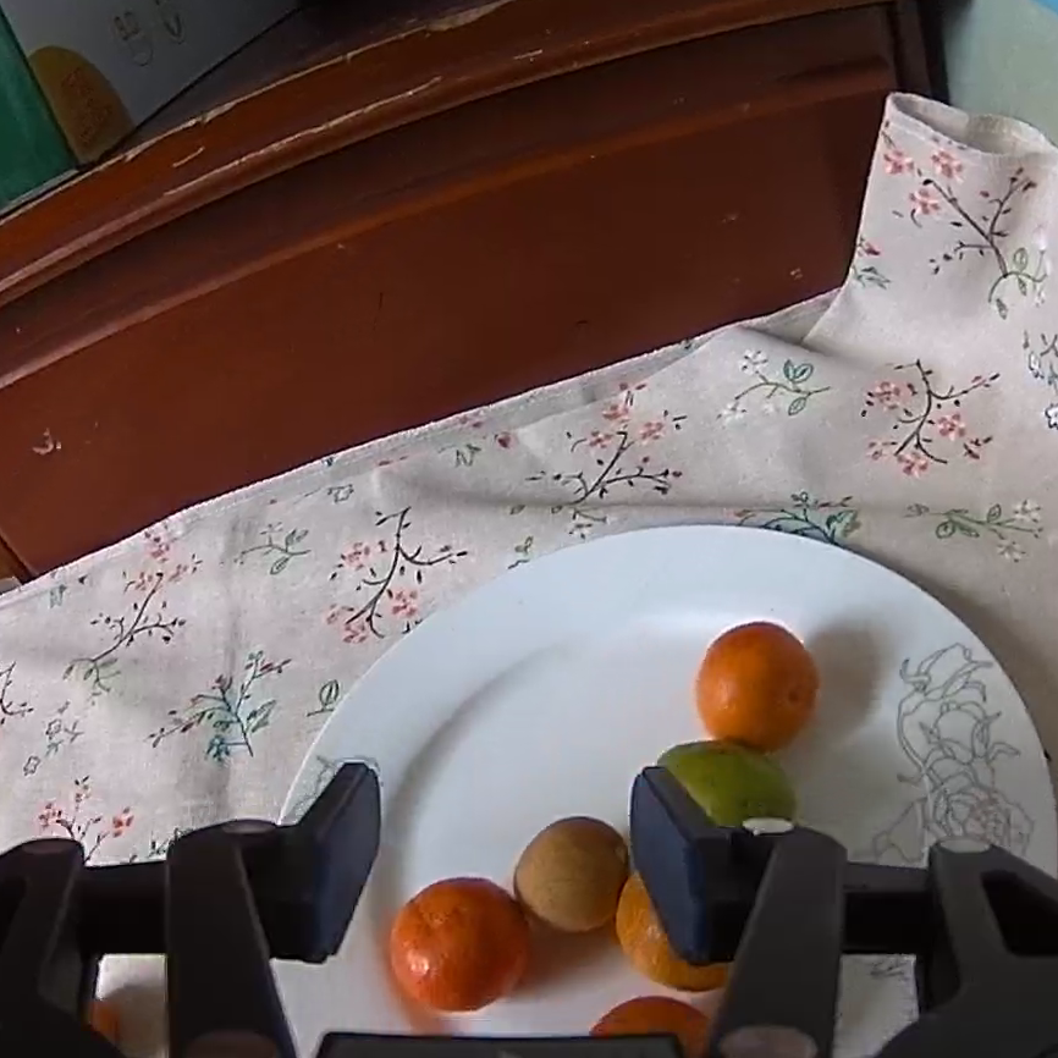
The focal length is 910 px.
> The brown fruit at column 568, row 879 less wide than 0.5 inches? True or false?
False
> Distance of the brown fruit at column 568, row 879 from the lens?
7.8 inches
> In terms of depth, which comes first from the camera: the green fruit at column 738, row 784 or the white plate at column 521, row 712?
The green fruit
